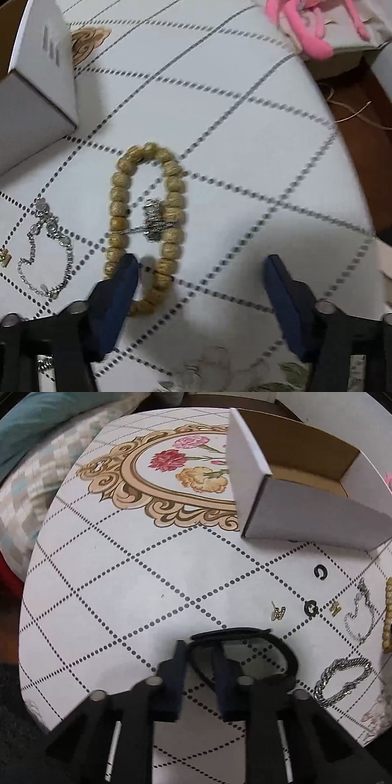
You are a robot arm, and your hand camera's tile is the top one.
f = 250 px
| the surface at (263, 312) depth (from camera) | 11.9 cm |
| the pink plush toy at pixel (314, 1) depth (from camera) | 42.7 cm |
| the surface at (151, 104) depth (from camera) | 14.8 cm |
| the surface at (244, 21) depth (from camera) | 15.5 cm |
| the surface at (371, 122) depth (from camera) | 56.2 cm |
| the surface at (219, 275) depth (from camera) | 12.5 cm |
